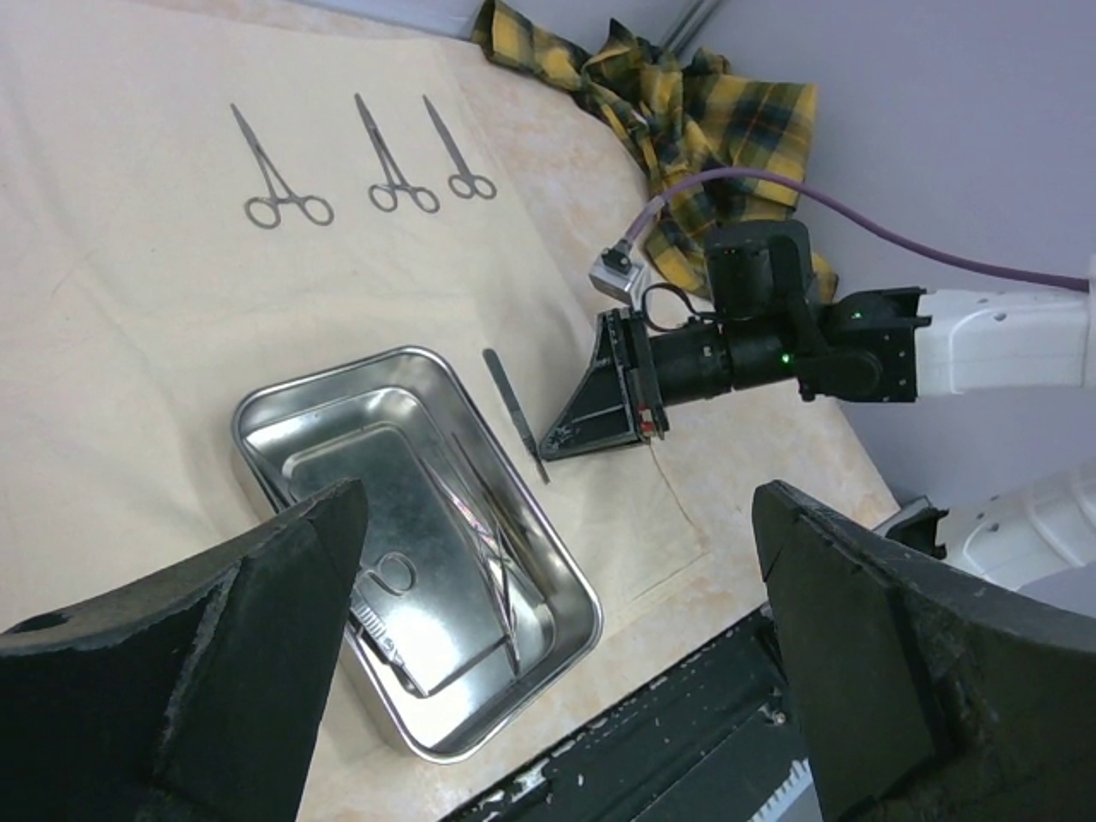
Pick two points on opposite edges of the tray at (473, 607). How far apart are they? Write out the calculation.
Physical size: about 24.6 cm
Edge pixels: (307, 376), (518, 709)
Size in pixels = sqrt((518 - 307)^2 + (709 - 376)^2) = 394 px
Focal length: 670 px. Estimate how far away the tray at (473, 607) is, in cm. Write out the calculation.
Depth = focal length * physical size / size in pixels = 670 * 24.6 / 394 = 41.8 cm
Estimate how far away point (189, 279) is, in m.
0.447
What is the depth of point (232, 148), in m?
0.519
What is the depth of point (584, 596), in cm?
45.1
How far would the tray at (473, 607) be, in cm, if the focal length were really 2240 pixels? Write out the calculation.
Depth = focal length * physical size / size in pixels = 2240 * 24.6 / 394 = 139.9 cm
